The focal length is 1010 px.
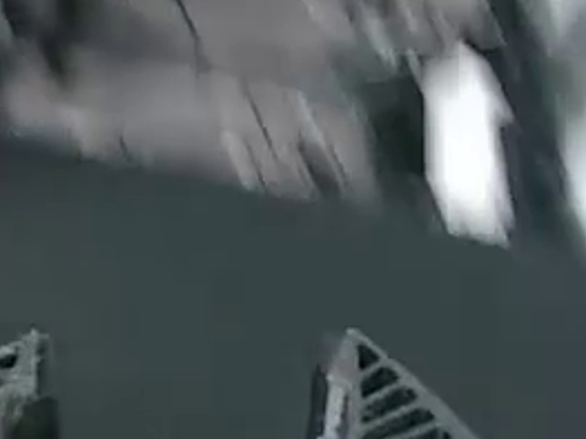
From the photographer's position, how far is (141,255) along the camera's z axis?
1.399 feet

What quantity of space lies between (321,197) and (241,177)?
37 mm

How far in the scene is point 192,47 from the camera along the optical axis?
59.66 inches

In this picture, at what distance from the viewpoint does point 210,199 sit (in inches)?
17.72

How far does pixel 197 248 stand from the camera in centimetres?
43.4

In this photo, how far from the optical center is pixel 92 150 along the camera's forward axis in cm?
45.1

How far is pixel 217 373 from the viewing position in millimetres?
404

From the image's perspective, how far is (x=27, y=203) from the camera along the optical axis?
1.405 feet

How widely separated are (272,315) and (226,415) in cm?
5.0

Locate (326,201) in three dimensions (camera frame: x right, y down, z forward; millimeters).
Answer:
(15, -8, 463)

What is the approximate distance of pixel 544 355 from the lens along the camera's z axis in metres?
0.443

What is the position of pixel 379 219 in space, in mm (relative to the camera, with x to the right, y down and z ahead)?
(38, 0, 465)

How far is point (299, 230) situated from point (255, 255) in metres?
0.025

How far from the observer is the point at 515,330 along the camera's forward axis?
1.467 ft

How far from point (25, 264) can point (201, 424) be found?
99 mm

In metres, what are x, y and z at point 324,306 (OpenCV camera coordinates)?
(0.013, 0.036, 0.433)
